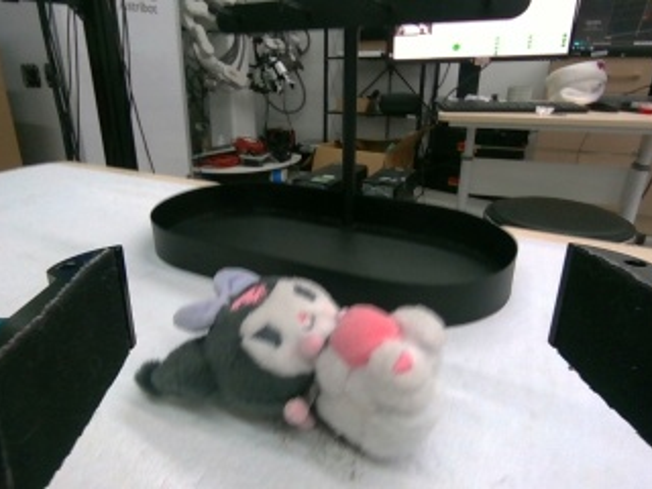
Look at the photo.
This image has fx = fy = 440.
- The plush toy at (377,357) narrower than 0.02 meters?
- No.
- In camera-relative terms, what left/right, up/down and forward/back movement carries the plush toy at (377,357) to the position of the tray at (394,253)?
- Right by 0.052 meters, then up by 0.033 meters, then forward by 0.202 meters.
